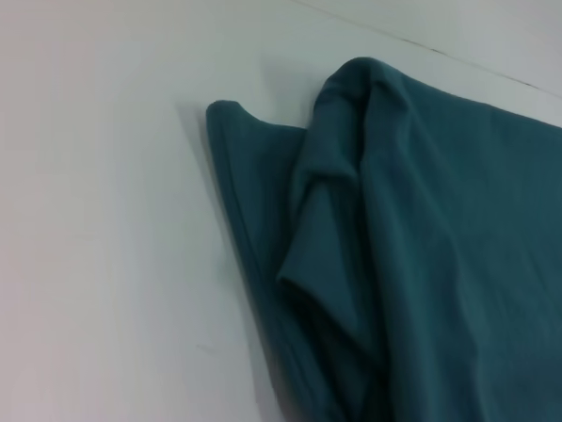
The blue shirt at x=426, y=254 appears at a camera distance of 26.5 centimetres.
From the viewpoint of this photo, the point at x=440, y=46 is 44.3 centimetres away.
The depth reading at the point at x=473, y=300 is 27.8 centimetres.
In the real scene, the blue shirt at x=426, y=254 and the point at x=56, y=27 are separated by 19.0 centimetres, point to point.
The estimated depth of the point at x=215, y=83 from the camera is 27.8 centimetres.
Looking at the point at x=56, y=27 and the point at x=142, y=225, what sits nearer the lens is the point at x=142, y=225.
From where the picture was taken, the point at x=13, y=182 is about 19.3 centimetres away.
